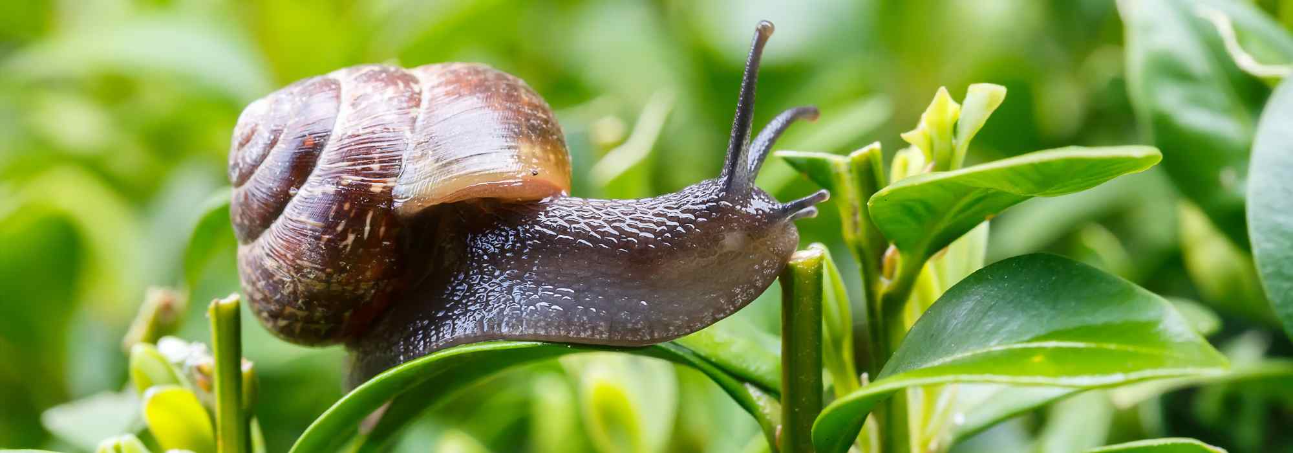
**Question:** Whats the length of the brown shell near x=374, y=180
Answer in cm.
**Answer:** about 2.2 cm

